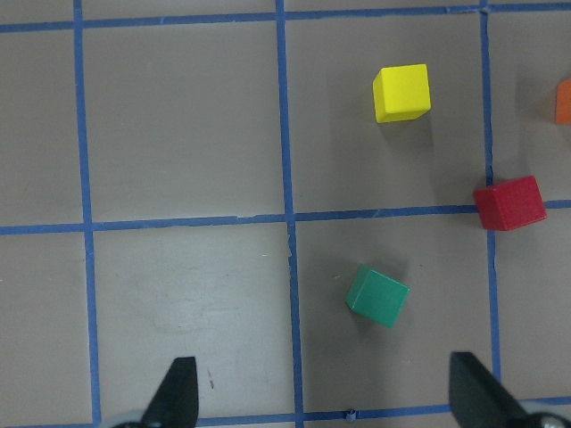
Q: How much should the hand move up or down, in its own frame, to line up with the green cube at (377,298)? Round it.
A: 6 cm down
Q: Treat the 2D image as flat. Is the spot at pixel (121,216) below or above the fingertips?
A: above
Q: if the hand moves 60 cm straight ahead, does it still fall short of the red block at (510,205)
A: no
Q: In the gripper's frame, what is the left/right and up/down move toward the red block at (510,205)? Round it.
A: 23 cm right, 4 cm up
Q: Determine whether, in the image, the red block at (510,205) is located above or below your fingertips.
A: above
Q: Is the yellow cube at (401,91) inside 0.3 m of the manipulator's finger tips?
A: no
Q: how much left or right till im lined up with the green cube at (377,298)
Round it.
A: 8 cm right
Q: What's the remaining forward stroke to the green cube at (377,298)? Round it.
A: approx. 28 cm
